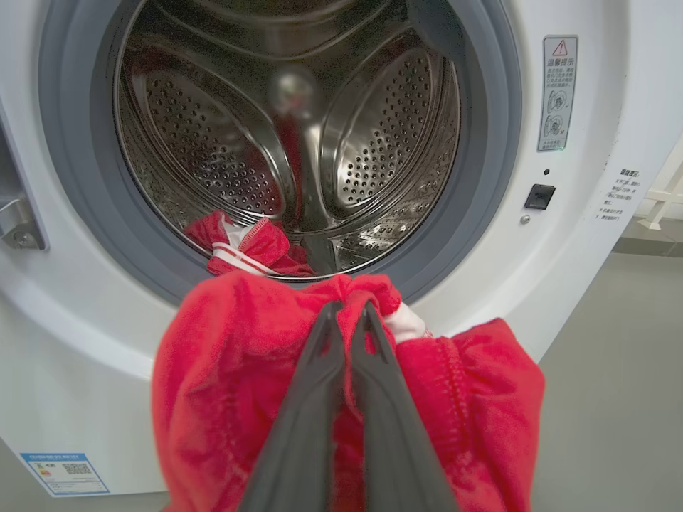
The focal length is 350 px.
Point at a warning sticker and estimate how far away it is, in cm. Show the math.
Position in the image: (558, 93)
Endpoints: (554, 151), (561, 36)
Apparent size = sqrt((561 - 554)^2 + (151 - 36)^2) = 115 px
Physical size ≈ 8.1 cm
Distance from the camera = focal length * physical size / apparent size = 350 * 8.1 / 115 = 24.7 cm
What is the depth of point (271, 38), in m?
0.453
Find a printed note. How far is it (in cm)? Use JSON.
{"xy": [617, 194], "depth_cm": 28.4}
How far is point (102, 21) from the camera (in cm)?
17.9
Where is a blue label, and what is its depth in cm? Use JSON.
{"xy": [64, 473], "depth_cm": 37.4}
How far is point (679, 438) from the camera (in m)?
0.638
